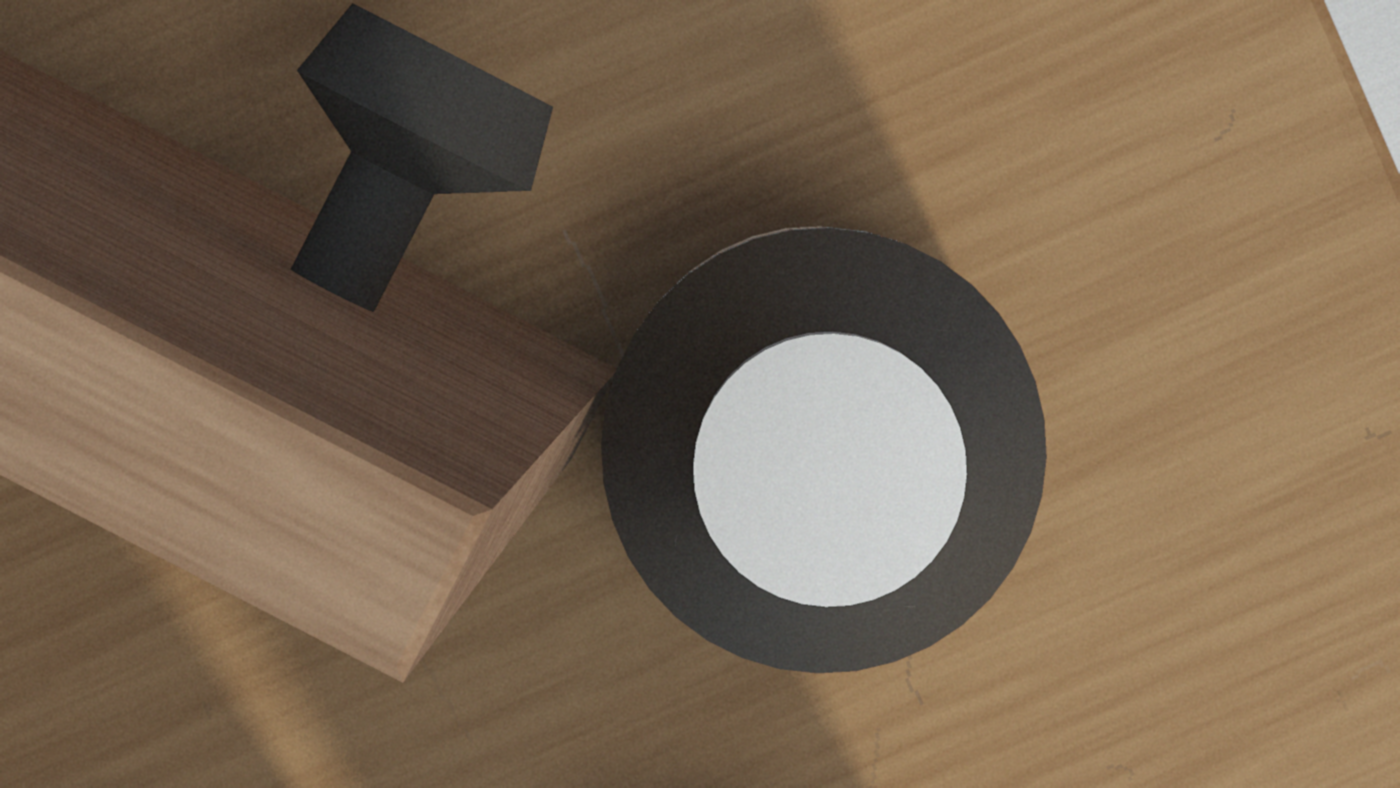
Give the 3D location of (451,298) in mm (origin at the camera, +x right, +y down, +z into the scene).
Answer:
(-32, -12, 707)

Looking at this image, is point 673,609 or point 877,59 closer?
point 673,609

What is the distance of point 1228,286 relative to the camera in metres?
0.759

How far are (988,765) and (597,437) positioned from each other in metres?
0.072

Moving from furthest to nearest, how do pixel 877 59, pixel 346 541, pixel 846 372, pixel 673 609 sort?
pixel 877 59 → pixel 673 609 → pixel 846 372 → pixel 346 541

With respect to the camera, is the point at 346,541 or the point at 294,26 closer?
the point at 346,541

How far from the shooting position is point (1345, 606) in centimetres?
76.1

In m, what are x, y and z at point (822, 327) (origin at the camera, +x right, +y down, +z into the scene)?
(0.014, -0.008, 0.619)

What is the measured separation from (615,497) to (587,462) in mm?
117

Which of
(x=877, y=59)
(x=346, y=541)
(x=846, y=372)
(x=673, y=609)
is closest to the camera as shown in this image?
(x=346, y=541)

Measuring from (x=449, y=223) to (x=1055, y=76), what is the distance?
0.286 feet

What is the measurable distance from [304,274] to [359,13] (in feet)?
0.092

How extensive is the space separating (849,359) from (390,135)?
64 mm

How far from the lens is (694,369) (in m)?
0.627

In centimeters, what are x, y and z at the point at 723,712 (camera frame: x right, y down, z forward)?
(0.3, 4.5, 76.2)

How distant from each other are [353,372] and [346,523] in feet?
0.239

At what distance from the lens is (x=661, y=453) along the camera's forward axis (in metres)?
0.629

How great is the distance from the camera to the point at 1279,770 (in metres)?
0.761

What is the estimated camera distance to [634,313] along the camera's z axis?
760mm

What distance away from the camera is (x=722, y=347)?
62.5cm

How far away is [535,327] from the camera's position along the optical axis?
754 mm

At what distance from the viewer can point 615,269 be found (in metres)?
0.760
